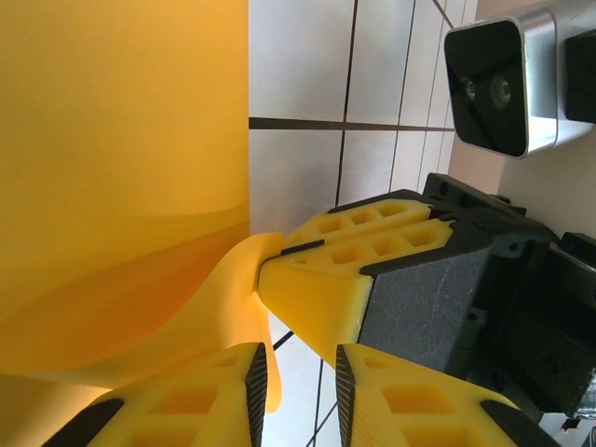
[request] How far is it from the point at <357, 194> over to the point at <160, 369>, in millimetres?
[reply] Best guess: 157 mm.
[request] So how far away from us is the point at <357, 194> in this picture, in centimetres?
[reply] Approximately 22.7 cm.
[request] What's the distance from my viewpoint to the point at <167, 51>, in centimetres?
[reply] That's 9.1 cm.
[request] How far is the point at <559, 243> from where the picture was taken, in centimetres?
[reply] 11.7 cm.
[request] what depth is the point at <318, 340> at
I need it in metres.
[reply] Maybe 0.115 m.
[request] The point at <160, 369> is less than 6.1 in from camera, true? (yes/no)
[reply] Yes.
